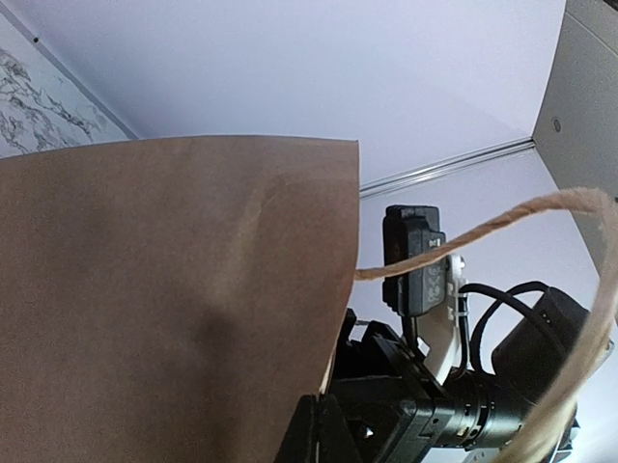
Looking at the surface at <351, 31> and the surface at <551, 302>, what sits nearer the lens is the surface at <551, 302>.
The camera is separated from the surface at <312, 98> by 24.5 in.
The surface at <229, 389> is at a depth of 3.9 in.
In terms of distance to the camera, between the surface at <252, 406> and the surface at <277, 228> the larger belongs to the surface at <277, 228>.
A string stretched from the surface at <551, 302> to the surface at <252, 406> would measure 6.6 in.
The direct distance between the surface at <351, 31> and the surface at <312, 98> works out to 6.6 in.
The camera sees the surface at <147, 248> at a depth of 4.9 in.
